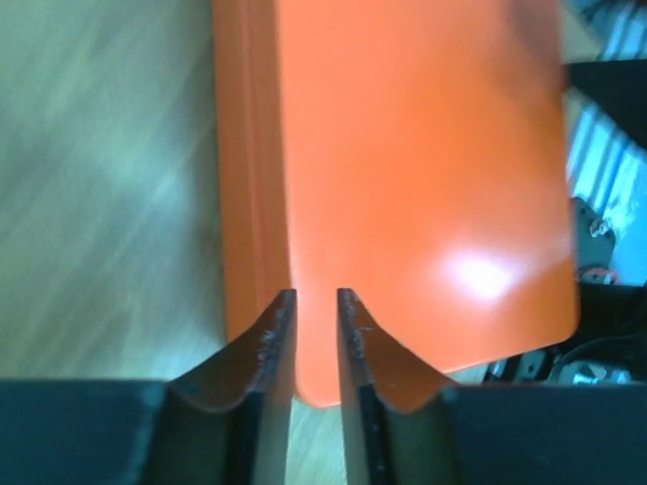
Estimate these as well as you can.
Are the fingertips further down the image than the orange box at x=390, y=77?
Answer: Yes.
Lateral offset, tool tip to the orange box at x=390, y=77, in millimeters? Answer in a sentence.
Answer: The side offset from the fingertips to the orange box at x=390, y=77 works out to 35 millimeters right.
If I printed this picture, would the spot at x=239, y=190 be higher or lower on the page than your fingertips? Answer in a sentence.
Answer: In the picture, the spot at x=239, y=190 appears higher than the fingertips.
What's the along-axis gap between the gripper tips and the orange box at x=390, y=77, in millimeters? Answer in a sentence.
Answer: The forward offset of the orange box at x=390, y=77 from the gripper's fingertips along the gripper's axis is 114 millimeters.
